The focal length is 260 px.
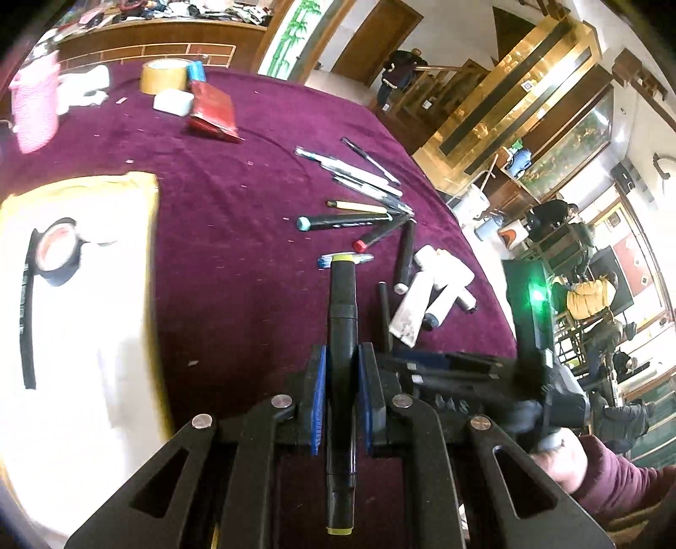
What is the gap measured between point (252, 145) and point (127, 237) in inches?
9.00

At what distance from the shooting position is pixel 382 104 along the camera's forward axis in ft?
8.834

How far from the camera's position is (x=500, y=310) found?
0.421 m

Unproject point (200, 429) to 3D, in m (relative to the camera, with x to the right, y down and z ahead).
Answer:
(-0.042, 0.043, 0.061)

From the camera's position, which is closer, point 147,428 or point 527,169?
point 147,428

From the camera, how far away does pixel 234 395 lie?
16.8 cm

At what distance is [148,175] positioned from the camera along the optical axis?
16.0cm

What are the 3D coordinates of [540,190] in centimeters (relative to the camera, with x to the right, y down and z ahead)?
(310.9, -147.3, 289.9)

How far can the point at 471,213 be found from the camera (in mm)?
2265

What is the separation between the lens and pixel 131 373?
4.95 inches

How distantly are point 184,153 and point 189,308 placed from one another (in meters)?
0.208

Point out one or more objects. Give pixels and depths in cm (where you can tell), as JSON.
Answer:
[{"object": "yellow tape roll", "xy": [163, 76]}, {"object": "black tape roll", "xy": [57, 249]}, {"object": "red packet", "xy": [211, 110], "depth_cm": 26.9}, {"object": "black strip", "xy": [26, 321]}, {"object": "pink wrapped jar", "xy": [34, 110]}]

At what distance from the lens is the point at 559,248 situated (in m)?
2.214

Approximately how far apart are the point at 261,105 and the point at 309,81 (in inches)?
130.64

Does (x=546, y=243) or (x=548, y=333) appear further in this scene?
(x=546, y=243)

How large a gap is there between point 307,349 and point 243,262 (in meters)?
0.097

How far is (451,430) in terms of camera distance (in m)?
0.066
